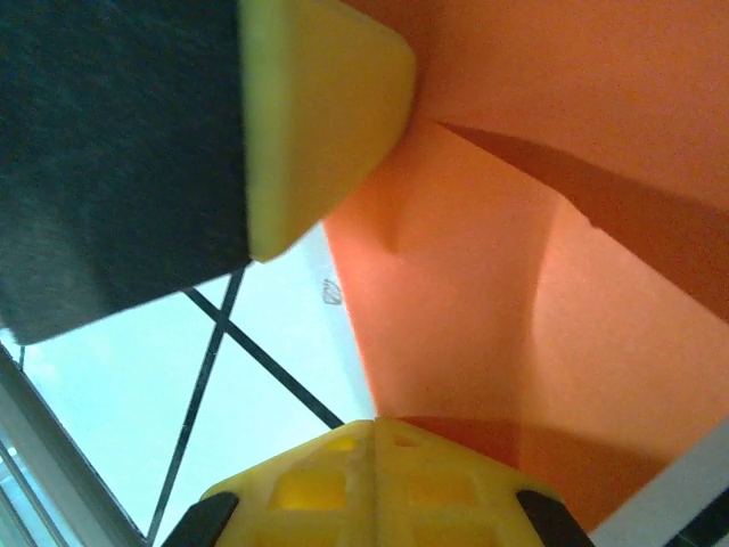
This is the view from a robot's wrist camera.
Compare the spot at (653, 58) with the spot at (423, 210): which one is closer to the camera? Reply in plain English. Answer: Should be the spot at (653, 58).
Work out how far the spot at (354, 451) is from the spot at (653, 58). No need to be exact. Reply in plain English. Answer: It's about 0.07 meters.
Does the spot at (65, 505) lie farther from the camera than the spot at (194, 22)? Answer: Yes.
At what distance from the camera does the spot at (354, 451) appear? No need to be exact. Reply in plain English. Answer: Its depth is about 0.08 meters.
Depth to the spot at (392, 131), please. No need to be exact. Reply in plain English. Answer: 0.08 meters or so.
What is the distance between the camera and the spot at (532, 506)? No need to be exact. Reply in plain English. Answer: Approximately 0.06 meters.
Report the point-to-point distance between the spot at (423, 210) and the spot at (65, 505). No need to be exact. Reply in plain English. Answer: approx 0.21 meters
